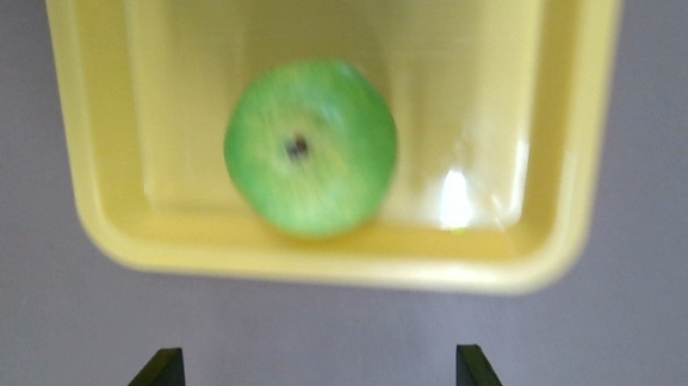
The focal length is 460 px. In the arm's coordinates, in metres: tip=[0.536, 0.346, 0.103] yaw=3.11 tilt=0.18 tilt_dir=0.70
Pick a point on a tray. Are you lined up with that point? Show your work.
Tray: at (324, 269)
Where the gripper would land: (348, 268)
Gap right in the picture ~ -0.012 m
Gap up in the picture ~ -0.001 m
Picture right, in the arm's axes = (cos(yaw), sin(yaw)) = (cos(3.11), sin(3.11)) = (-1.000, 0.032)
Picture up, in the arm's axes = (-sin(yaw), cos(yaw)) = (-0.032, -1.000)
Move = gap right * picture right + gap up * picture up = -0.012 * (-1.000, 0.032) + (-0.001) * (-0.032, -1.000) = (0.012, 0.001) m
Goal = tip + move = (0.536, 0.346) + (0.012, 0.001) = (0.548, 0.347) m
Distance to move = sqrt(0.012**2 + 0.001**2) = 0.012 m
Lined up (within 0.02 m)? 0.012 < 0.02, so yes
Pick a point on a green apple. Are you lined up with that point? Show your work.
Green apple: at (310, 148)
Where the gripper would land: (348, 268)
Gap right in the picture ~ -0.008 m
Gap up in the picture ~ 0.069 m
Picture right, in the arm's axes = (cos(yaw), sin(yaw)) = (cos(3.11), sin(3.11)) = (-1.000, 0.032)
Picture up, in the arm's axes = (-sin(yaw), cos(yaw)) = (-0.032, -1.000)
Move = gap right * picture right + gap up * picture up = -0.008 * (-1.000, 0.032) + 0.069 * (-0.032, -1.000) = (0.006, -0.069) m
Goal = tip + move = (0.536, 0.346) + (0.006, -0.069) = (0.542, 0.277) m
Distance to move = sqrt(0.006**2 + (-0.069)**2) = 0.069 m
Lined up (within 0.02 m)? 0.069 >= 0.02, so no
